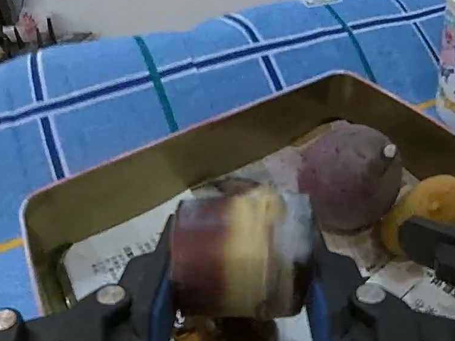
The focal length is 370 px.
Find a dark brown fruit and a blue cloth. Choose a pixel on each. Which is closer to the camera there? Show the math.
Dark brown fruit: pixel (350, 174), depth ≈ 15.5 cm
Blue cloth: pixel (43, 130), depth ≈ 20.8 cm
Depths: 15.5 < 20.8
Answer: dark brown fruit
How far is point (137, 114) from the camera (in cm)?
22.5
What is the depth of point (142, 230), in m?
0.186
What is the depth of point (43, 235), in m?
0.154
